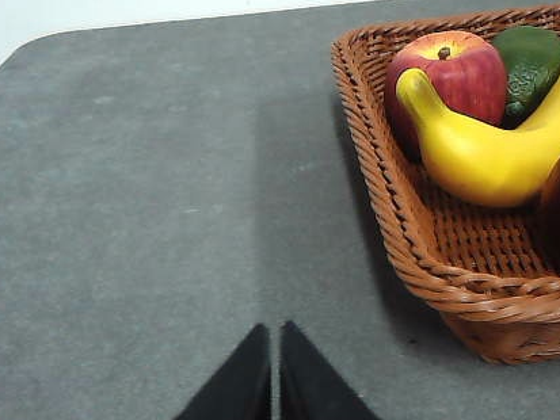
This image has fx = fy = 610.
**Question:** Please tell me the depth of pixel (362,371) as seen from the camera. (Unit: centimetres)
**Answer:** Roughly 26.2cm.

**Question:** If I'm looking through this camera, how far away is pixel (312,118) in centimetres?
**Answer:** Pixel (312,118) sits about 46.4cm away.

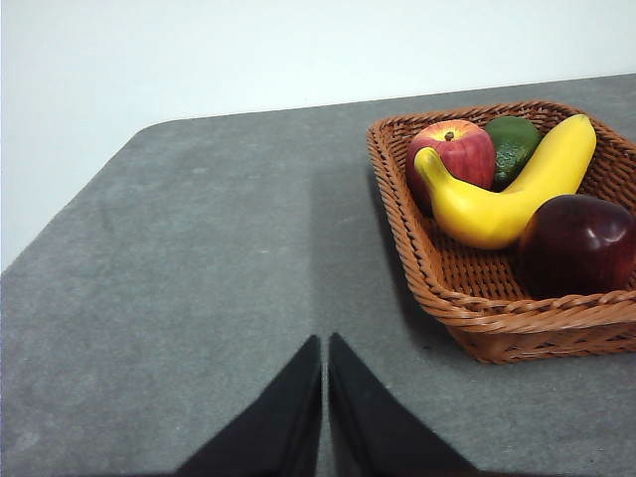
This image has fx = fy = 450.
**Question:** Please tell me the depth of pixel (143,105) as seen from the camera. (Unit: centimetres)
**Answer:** Roughly 69.2cm.

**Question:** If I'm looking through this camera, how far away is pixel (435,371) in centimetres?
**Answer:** Pixel (435,371) sits about 25.6cm away.

